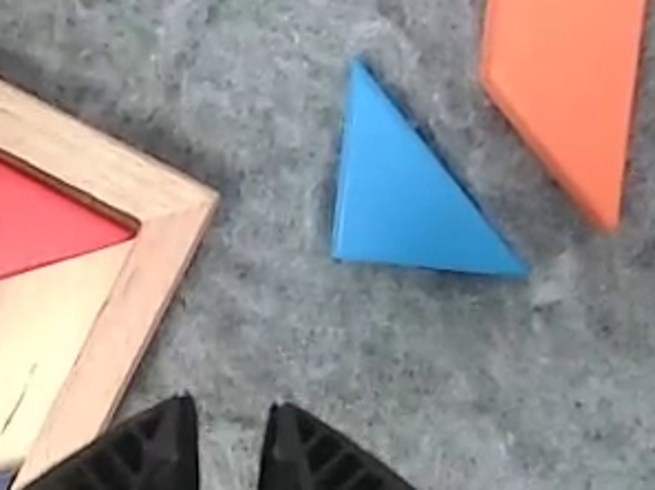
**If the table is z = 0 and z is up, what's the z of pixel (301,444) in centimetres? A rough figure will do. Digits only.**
6

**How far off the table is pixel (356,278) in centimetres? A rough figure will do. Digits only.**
0

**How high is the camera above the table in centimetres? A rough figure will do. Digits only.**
18

